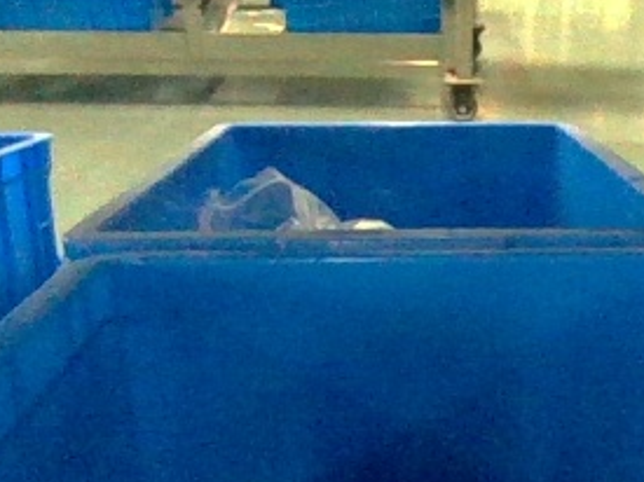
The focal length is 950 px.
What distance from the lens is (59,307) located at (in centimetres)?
41.8

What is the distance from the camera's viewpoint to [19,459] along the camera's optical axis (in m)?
0.365

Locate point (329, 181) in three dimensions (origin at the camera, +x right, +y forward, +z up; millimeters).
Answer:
(8, 946, 56)

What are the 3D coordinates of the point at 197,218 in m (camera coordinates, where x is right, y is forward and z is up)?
(-0.092, 0.740, 0.015)

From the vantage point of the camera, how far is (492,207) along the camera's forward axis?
92.9 centimetres

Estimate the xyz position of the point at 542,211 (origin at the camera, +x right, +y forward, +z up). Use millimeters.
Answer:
(214, 919, 29)

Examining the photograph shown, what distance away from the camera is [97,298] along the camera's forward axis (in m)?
0.466

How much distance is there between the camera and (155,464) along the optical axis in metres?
0.508

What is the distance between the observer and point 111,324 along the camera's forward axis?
0.480m

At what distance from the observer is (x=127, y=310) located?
1.606ft

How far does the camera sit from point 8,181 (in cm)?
87.3

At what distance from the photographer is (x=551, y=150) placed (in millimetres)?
908
